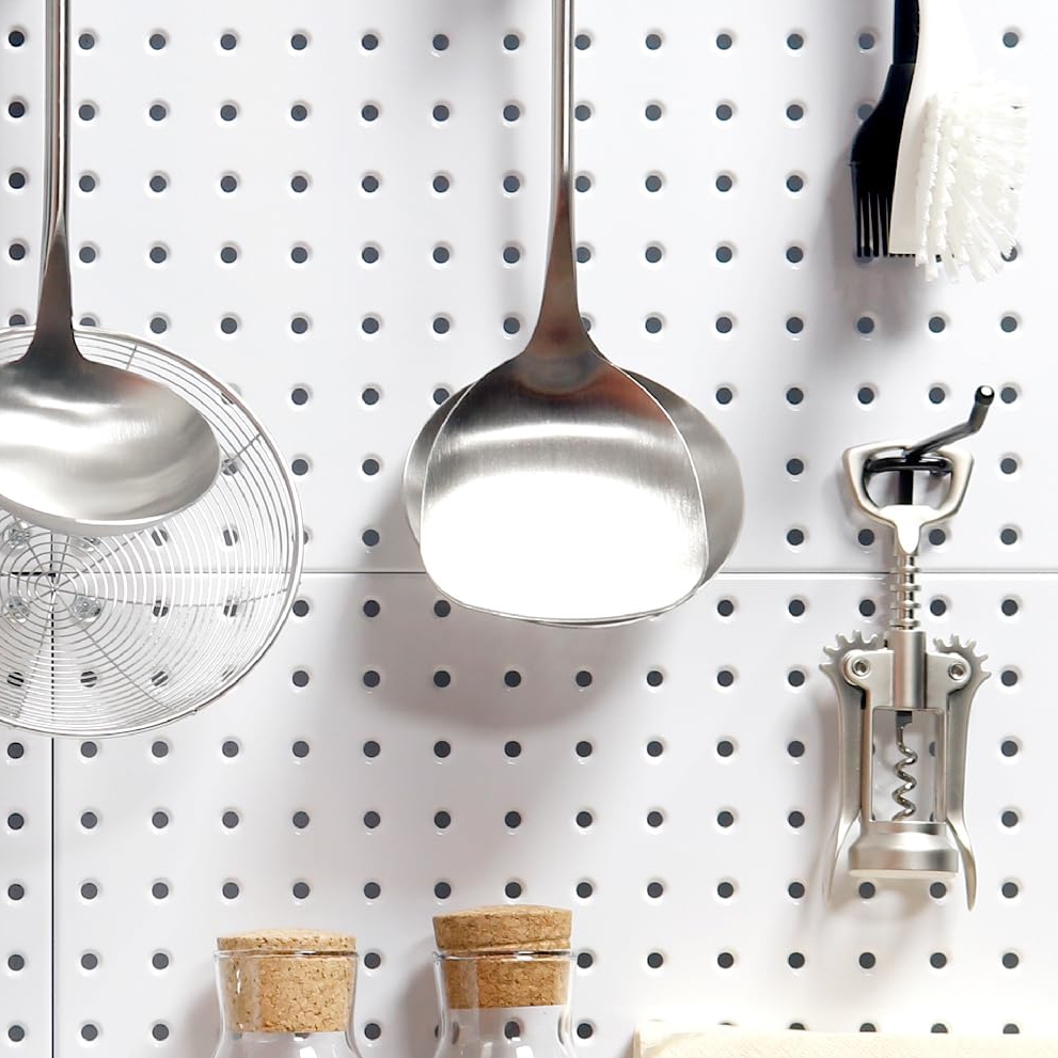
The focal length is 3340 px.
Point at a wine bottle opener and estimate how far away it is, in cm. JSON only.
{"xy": [906, 683], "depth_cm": 119.2}
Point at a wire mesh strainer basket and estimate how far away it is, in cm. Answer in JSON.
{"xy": [63, 583], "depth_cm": 118.4}
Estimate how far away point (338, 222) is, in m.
1.216
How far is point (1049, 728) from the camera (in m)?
1.210
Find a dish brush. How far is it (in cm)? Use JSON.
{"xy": [948, 82], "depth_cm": 117.9}
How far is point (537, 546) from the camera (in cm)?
117.0
